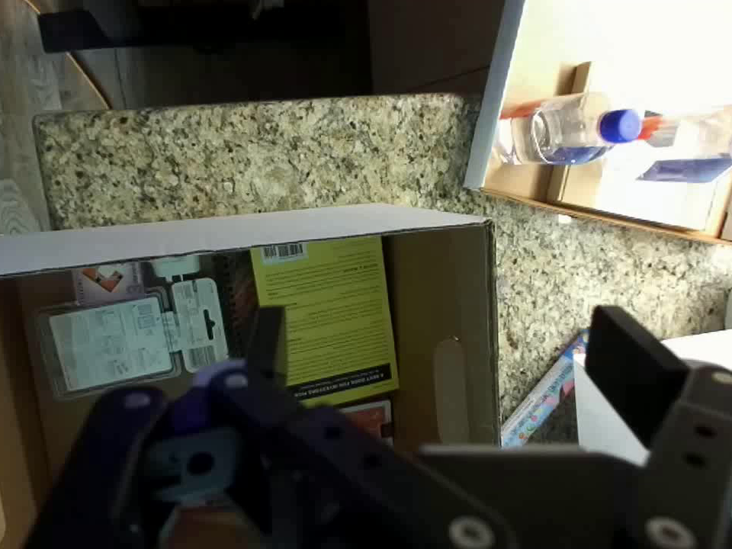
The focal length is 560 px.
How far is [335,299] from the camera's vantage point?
0.60 metres

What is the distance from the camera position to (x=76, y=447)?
9.4 centimetres

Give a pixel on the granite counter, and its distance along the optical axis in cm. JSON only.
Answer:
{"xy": [264, 159], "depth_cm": 59.0}

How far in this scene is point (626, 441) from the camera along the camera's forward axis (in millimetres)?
678

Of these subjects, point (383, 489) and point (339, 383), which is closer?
point (383, 489)

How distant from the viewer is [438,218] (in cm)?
44.1

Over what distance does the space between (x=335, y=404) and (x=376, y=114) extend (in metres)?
0.33

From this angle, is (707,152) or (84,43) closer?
(707,152)

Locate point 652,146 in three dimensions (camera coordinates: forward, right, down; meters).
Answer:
(0.671, 0.333, -0.149)

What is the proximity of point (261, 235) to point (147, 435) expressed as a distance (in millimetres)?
327

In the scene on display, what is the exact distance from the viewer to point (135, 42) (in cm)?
124.5

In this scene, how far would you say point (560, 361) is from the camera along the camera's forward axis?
0.75m

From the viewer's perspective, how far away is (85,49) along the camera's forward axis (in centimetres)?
124.7

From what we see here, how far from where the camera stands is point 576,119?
544 mm

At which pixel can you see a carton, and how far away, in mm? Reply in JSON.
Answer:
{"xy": [669, 42], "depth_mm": 711}

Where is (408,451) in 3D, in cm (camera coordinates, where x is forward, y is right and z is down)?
(64.3, 4.8, 20.3)

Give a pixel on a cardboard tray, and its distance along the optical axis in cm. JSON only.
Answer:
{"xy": [540, 53], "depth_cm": 66.4}

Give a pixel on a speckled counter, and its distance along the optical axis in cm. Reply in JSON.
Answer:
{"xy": [211, 156], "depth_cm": 57.2}

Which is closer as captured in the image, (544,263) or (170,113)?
(170,113)

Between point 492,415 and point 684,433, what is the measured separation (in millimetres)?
347

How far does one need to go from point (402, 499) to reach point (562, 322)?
2.350 ft
